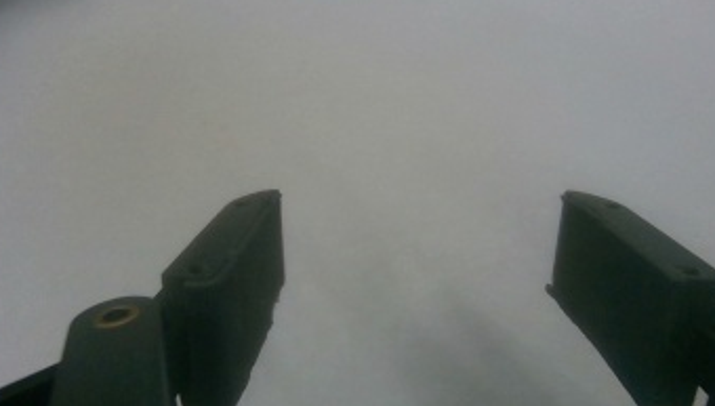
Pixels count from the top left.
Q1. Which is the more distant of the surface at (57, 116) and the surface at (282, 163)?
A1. the surface at (57, 116)

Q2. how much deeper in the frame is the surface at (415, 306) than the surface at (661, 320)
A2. 7.6 cm

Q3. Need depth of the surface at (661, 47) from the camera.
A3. 20.2 cm

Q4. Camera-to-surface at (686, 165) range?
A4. 16.1 cm

